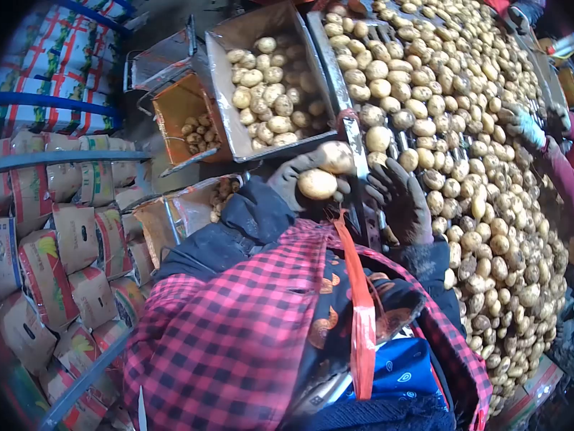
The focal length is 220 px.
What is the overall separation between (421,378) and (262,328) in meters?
0.110

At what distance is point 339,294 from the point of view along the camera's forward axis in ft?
0.653

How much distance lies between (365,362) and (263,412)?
6.3 centimetres

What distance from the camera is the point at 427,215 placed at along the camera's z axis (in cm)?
30.2

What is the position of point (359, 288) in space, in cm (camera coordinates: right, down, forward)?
(4.5, 4.5, 12.7)

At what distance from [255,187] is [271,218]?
5.3cm

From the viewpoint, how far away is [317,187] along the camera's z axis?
1.067 feet

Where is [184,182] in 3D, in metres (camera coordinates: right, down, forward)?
(-0.701, -0.228, 1.392)

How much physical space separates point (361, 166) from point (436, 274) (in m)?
0.251

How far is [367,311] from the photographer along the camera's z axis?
0.366 ft

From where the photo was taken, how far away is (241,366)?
0.106m

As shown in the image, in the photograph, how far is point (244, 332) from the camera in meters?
0.130

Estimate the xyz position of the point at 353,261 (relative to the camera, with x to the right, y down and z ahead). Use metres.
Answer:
(0.047, 0.033, 0.150)

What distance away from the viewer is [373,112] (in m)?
0.409

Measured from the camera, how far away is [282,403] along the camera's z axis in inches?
3.39

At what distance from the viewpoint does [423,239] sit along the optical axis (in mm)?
313

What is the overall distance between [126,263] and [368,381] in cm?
143.1
